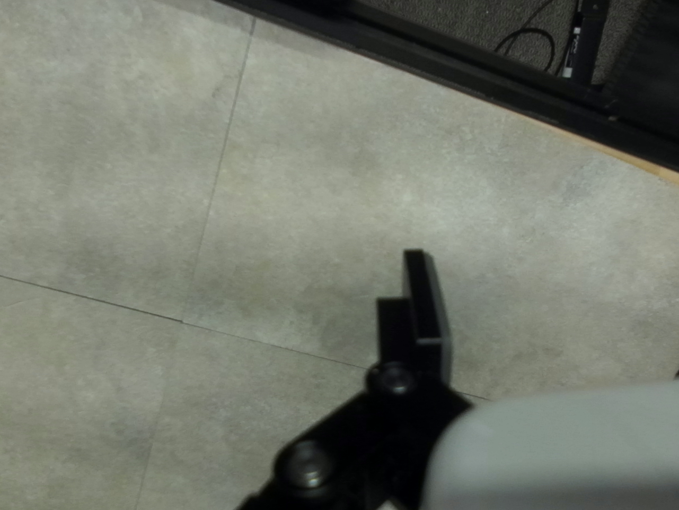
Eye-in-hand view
In camera coordinates, the point at (181, 65) has a depth of 27.1cm.
Between the point at (192, 369) and the point at (283, 489), the lens is nearest to the point at (283, 489).
The range from the camera to the point at (566, 143) is 28.3cm.
